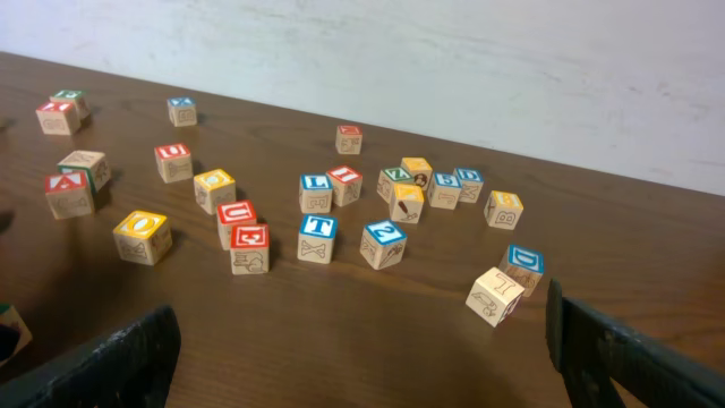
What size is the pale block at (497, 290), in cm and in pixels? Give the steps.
Real size ~ 3.9 cm
Edges: (479, 314), (509, 277)
Apparent size = sqrt((509 - 479)**2 + (314 - 277)**2) = 48 px
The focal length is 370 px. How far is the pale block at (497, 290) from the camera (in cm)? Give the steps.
Distance = focal length * real size / apparent size = 370 * 3.9 / 48 = 30.1 cm
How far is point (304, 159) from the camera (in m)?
0.484
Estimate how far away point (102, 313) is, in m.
0.260
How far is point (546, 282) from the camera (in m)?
0.353
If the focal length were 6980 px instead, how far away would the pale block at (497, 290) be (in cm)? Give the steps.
Distance = focal length * real size / apparent size = 6980 * 3.9 / 48 = 567.1 cm
